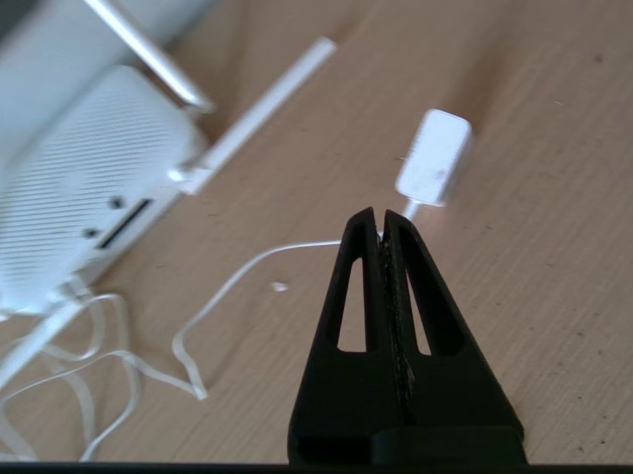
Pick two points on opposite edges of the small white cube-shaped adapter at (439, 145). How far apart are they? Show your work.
Actual size: about 6.4 cm
Opposite edges: (416, 201), (453, 115)
Apparent size = sqrt((453 - 416)^2 + (201 - 115)^2) = 94 px
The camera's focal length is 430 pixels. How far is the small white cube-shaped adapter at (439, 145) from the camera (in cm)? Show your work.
Distance = focal length * actual size / apparent size = 430 * 6.4 / 94 = 29.3 cm
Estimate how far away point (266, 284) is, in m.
0.340
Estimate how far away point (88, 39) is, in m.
0.355
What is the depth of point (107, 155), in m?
0.377
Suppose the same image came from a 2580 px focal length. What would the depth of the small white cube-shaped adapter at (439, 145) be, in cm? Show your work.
Distance = focal length * actual size / apparent size = 2580 * 6.4 / 94 = 175.7 cm
